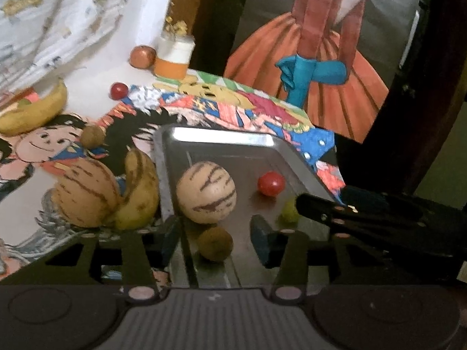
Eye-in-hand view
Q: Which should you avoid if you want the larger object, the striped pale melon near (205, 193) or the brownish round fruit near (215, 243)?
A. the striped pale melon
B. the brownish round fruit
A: B.
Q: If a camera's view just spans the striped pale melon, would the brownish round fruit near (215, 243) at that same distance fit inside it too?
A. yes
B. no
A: A.
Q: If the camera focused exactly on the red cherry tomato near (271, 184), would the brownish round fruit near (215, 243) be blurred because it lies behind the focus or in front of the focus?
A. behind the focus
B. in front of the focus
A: B.
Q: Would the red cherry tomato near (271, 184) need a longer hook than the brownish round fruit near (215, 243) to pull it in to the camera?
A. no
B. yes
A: B.
